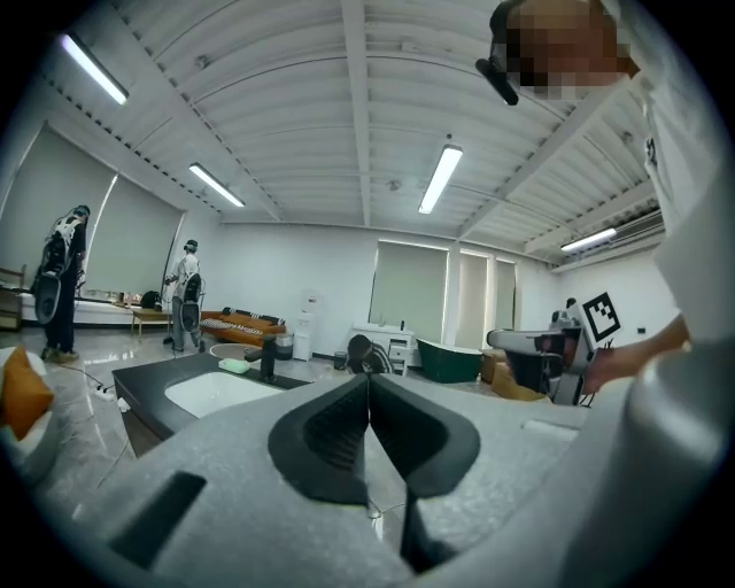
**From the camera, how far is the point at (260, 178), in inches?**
91.0

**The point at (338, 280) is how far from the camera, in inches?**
138.8

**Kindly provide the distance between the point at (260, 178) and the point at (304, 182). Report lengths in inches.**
31.1

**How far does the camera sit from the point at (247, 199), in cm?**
295.1

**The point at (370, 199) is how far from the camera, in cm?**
280.1

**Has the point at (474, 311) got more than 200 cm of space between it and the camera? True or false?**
True.

